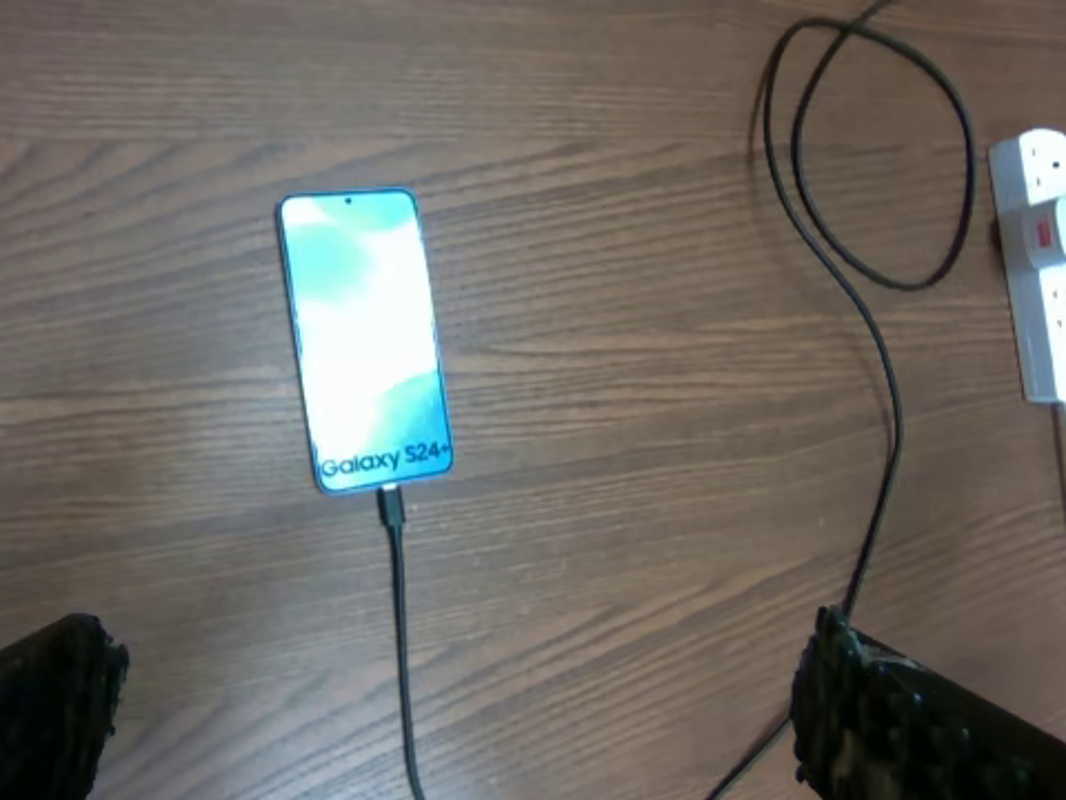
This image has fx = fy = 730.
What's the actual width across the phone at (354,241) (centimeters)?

around 7.5 cm

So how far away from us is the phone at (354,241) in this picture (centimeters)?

around 38.5 cm

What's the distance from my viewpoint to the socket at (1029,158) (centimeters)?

around 53.7 cm

